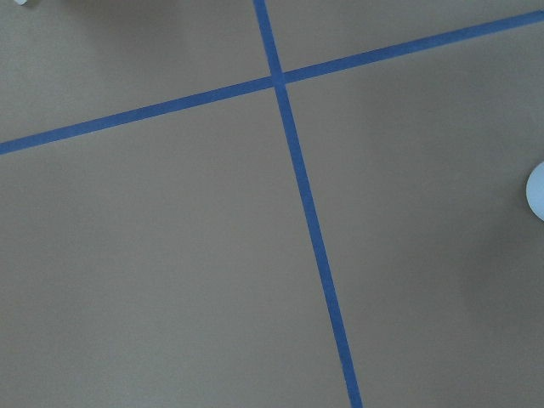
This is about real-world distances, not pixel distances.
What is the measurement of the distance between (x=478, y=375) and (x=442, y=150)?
0.20 metres

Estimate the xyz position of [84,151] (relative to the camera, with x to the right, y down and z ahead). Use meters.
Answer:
(-0.166, -0.048, 0.349)

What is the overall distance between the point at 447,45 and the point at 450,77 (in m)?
0.03

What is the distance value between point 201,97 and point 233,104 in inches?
1.14

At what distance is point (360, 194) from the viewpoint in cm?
34.6

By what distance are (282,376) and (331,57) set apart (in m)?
0.28

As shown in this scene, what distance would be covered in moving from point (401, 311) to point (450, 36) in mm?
244

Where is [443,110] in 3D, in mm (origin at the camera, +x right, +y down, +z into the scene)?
(149, -83, 344)

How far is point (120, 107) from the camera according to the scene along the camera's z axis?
34.8 cm

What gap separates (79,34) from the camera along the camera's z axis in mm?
348

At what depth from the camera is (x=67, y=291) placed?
0.35 metres

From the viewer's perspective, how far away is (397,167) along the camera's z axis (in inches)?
13.60

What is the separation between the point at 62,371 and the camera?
353 millimetres

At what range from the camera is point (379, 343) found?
0.35 metres

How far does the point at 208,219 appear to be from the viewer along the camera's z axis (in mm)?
348

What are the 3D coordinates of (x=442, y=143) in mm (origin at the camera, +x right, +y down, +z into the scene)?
(148, -55, 344)

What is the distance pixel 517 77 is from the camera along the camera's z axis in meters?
0.34

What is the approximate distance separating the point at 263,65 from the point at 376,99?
103 mm
